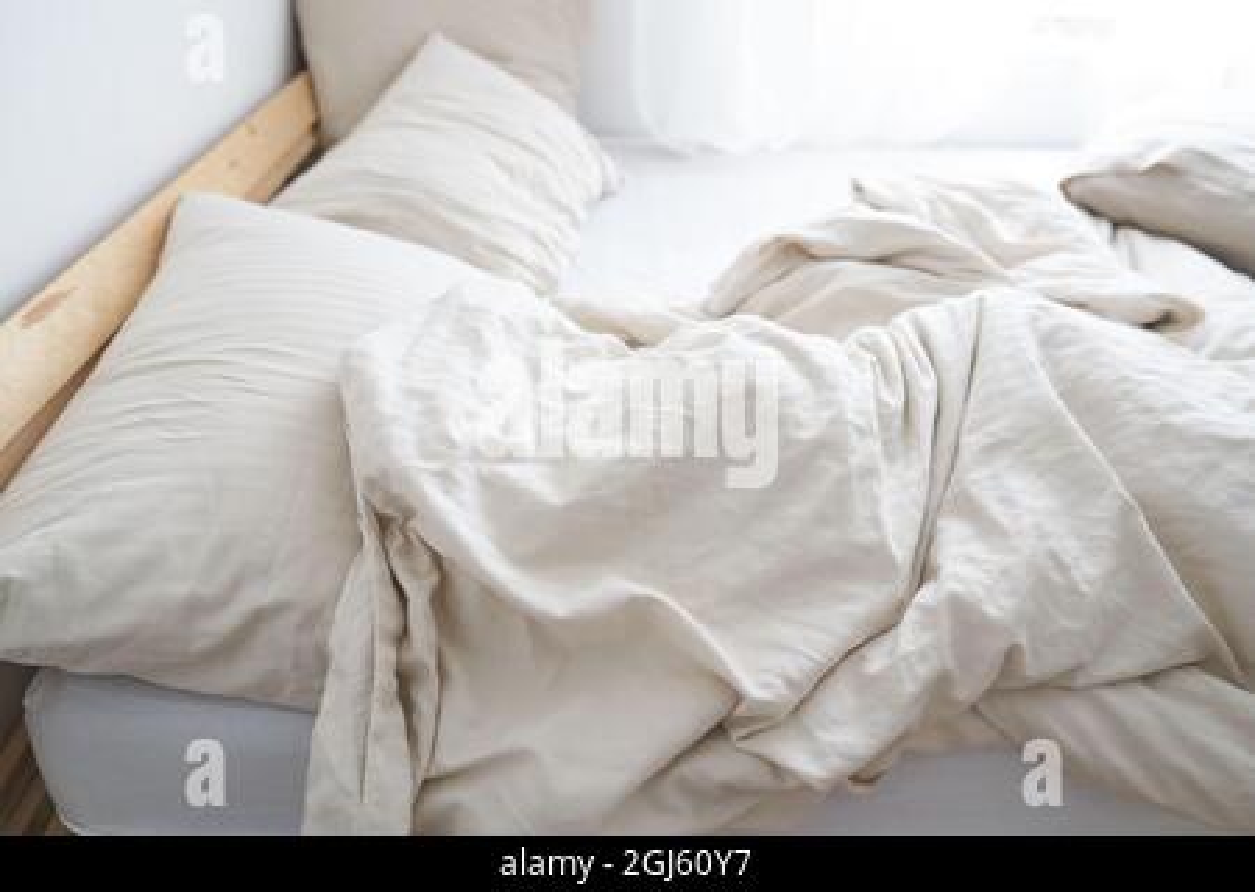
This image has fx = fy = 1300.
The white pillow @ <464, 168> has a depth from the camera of 218.1 centimetres.
